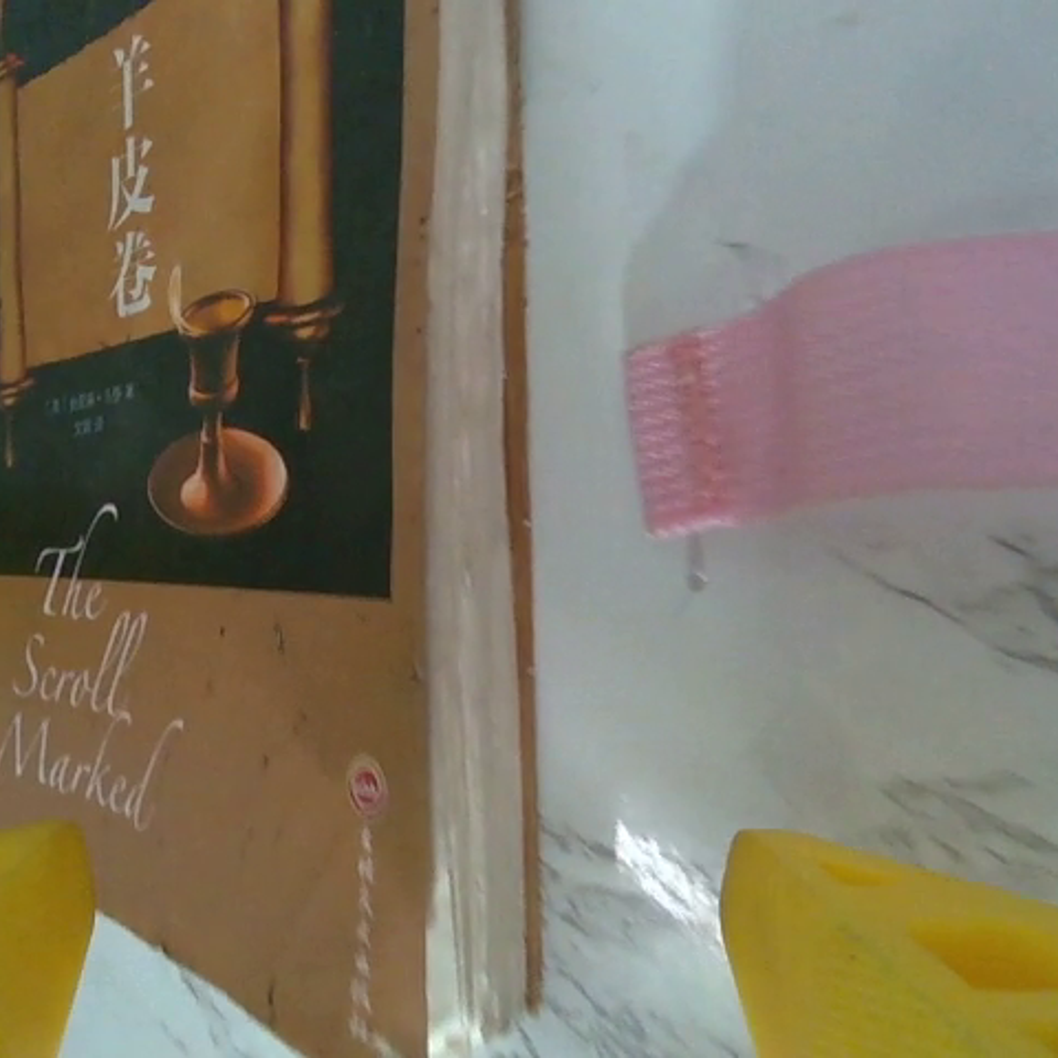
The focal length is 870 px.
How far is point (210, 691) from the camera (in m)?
0.14
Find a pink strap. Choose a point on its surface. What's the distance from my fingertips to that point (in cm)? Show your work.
Where the fingertips would meet: at (408, 871), depth ≈ 9.3 cm
Pink strap: at (867, 386), depth ≈ 10.2 cm
Ahead = object depth - fingertip depth = 10.2 - 9.3 = 0.9 cm
Right of the fingertips ≈ 5.5 cm
Down from the fingertips ≈ -5.4 cm
Distance = √(ahead² + right² + down²) = √(0.9² + 5.5² + (-5.4)²) = 7.8 cm
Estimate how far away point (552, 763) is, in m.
0.13
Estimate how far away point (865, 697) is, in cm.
10.3
